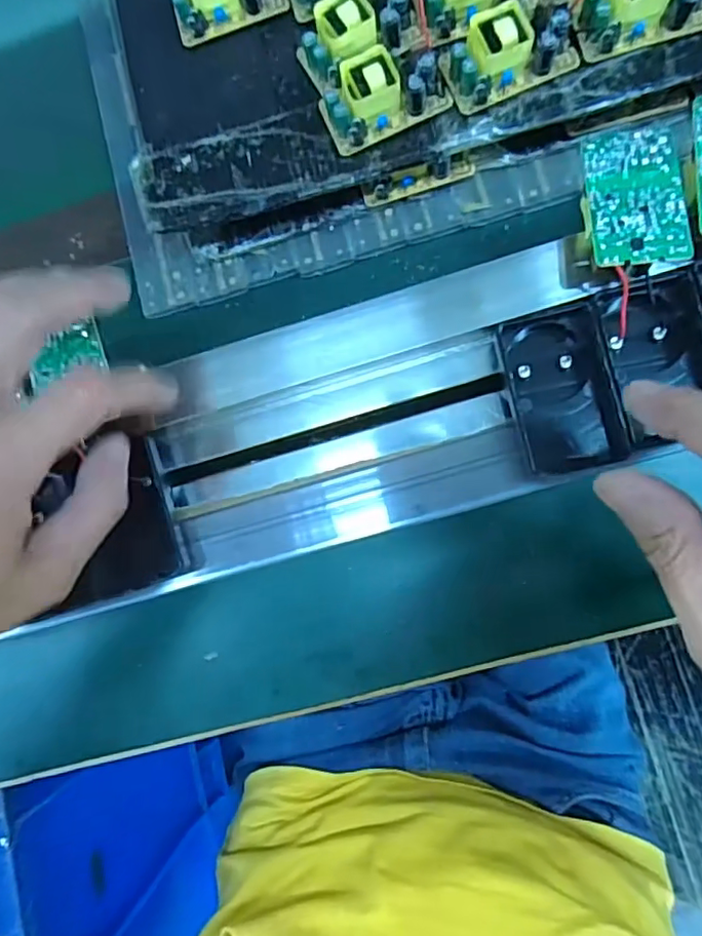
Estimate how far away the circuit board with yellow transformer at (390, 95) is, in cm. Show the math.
Opposite edges: (329, 134), (442, 80)
Actual size ≈ 6.5 cm
Apparent size = √((442 − 329)² + (134 − 80)²) = 125 px
Focal length ≈ 580 px
Distance from the camera = focal length × actual size ÷ apparent size = 580 × 6.5 ÷ 125 = 30.2 cm
